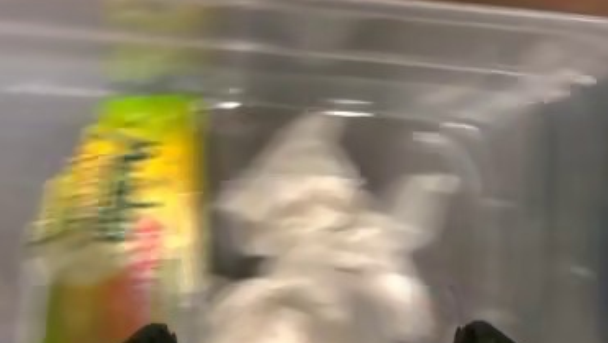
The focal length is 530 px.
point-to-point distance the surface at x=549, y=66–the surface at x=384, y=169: 8.7 centimeters
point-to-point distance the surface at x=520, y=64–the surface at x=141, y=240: 17.2 centimeters
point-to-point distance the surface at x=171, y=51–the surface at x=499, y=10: 14.3 centimeters
